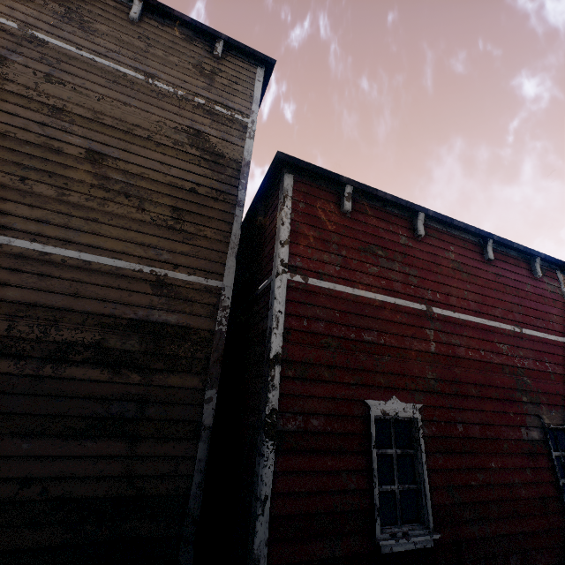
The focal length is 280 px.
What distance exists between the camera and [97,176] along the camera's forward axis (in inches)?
183

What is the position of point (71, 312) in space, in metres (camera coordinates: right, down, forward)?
(-2.89, 0.41, 3.87)

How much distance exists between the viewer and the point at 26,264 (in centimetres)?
385

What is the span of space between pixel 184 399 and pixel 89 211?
3.24 m

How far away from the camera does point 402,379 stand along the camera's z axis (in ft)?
14.7

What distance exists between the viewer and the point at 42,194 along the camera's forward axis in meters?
4.21

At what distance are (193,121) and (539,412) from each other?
894 centimetres

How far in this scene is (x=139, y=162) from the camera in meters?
5.00

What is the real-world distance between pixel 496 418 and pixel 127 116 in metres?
8.59

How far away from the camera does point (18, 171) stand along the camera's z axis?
420 centimetres

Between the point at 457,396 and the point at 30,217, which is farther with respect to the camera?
the point at 457,396

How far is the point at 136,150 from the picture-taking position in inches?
199

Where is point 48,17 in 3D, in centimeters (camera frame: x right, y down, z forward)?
(-439, -499, 531)

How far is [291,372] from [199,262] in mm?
2404

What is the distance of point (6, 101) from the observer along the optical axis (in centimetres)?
448

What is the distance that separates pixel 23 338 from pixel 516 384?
8.11 meters

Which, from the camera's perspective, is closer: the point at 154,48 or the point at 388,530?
the point at 388,530

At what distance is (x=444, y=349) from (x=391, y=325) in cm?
119

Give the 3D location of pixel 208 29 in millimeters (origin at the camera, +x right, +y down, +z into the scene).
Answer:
(-1713, -5879, 6566)

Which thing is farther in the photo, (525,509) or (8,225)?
(525,509)

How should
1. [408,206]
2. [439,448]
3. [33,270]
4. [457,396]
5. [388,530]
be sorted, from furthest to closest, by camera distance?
[408,206], [457,396], [439,448], [33,270], [388,530]

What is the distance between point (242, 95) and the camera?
21.6ft

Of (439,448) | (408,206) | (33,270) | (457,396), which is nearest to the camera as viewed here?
(33,270)
